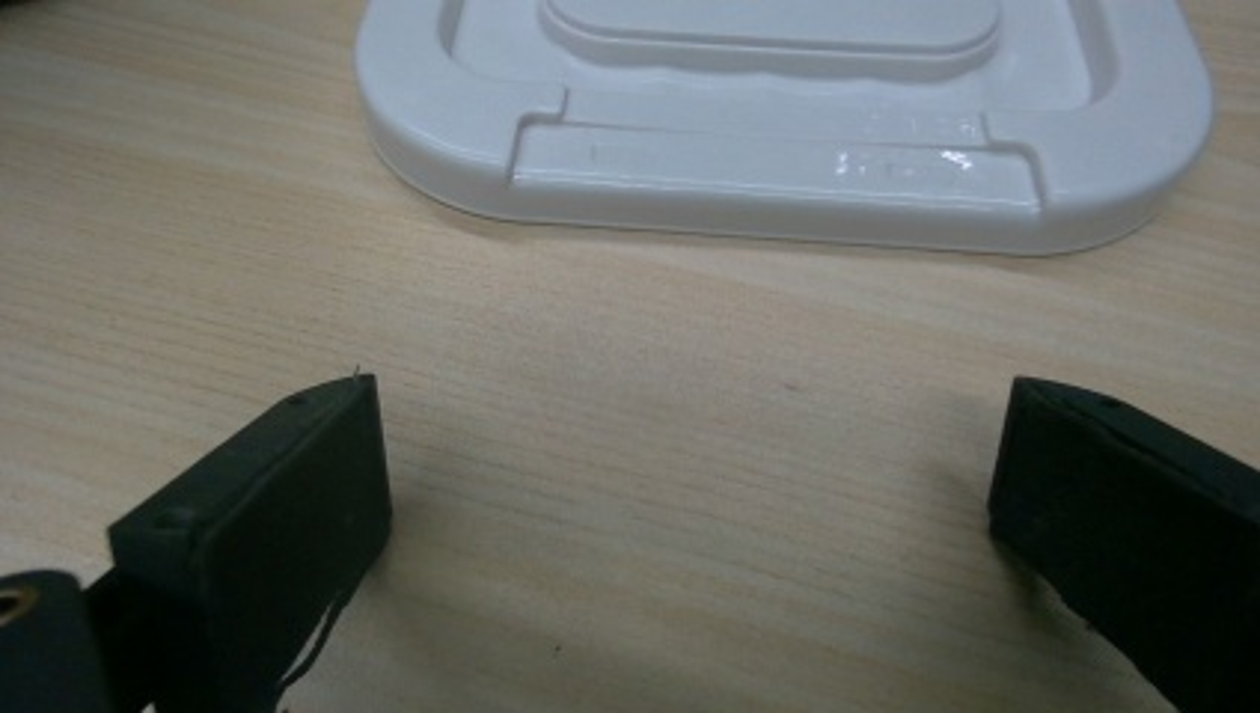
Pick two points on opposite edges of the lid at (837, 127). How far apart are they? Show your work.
Real size ≈ 15.6 cm
Edge pixels: (369, 127), (1210, 127)
Size in pixels = 1210 - 369 = 841 px
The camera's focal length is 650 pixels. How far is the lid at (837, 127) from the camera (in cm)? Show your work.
Depth = focal length * real size / size in pixels = 650 * 15.6 / 841 = 12.1 cm
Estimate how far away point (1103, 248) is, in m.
0.12
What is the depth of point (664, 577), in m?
0.09
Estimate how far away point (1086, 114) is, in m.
0.12
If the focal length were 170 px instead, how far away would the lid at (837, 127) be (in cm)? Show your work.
Depth = focal length * real size / size in pixels = 170 * 15.6 / 841 = 3.2 cm
